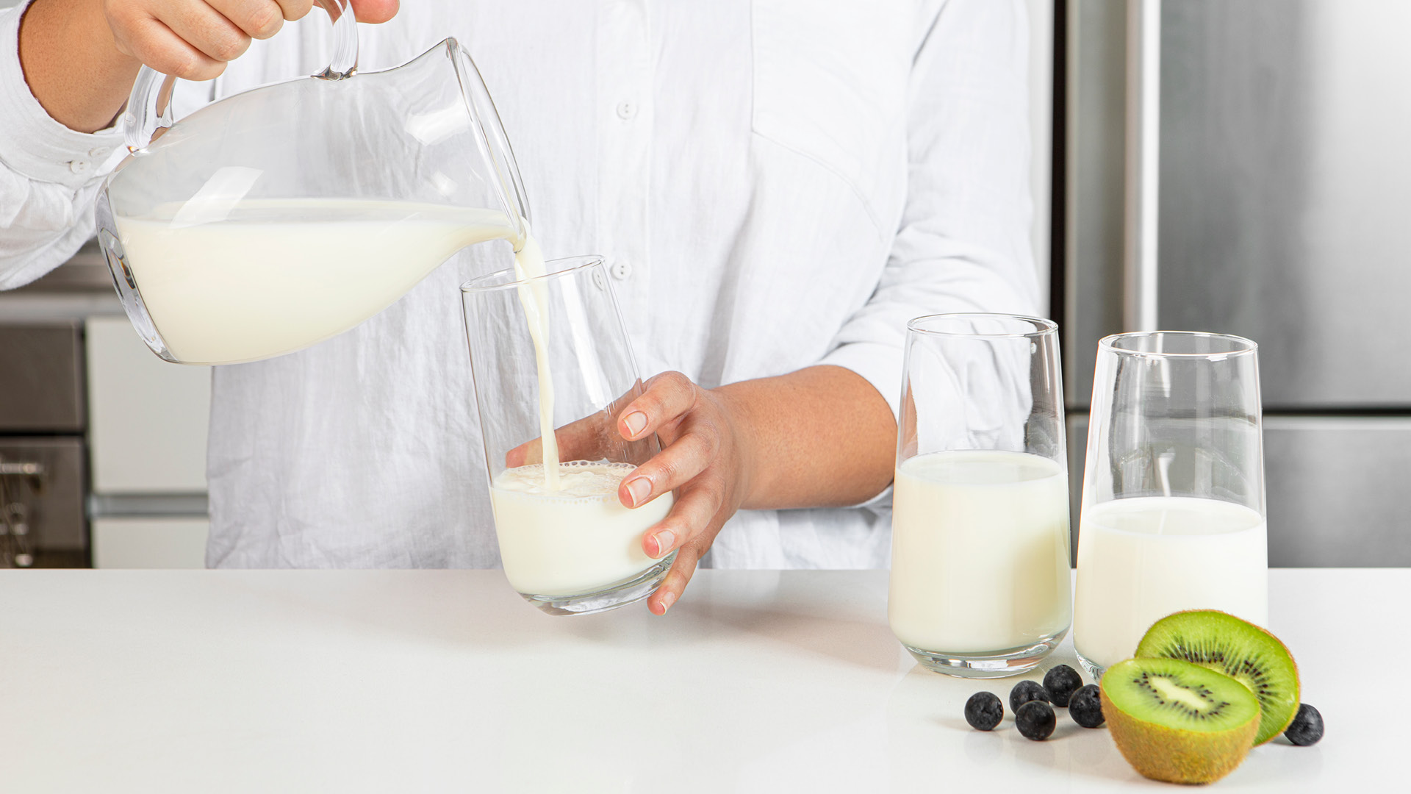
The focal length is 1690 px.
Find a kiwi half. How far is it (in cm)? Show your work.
Pixel: (1232, 659)
Opposite edges: (1163, 617), (1297, 700)
Apparent size = √((1297 - 1163)² + (700 - 617)²) = 158 px
Real size ≈ 5.6 cm
Distance = focal length · real size / apparent size = 1690 · 5.6 / 158 = 59.9 cm
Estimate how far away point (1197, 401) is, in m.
0.615
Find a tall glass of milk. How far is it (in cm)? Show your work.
Pixel: (981, 495)
Opposite edges: (978, 676), (984, 314)
Apparent size = √((984 - 978)² + (676 - 314)²) = 362 px
Real size ≈ 14.0 cm
Distance = focal length · real size / apparent size = 1690 · 14.0 / 362 = 65.4 cm
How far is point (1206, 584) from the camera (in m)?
0.623
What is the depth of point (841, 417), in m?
0.893
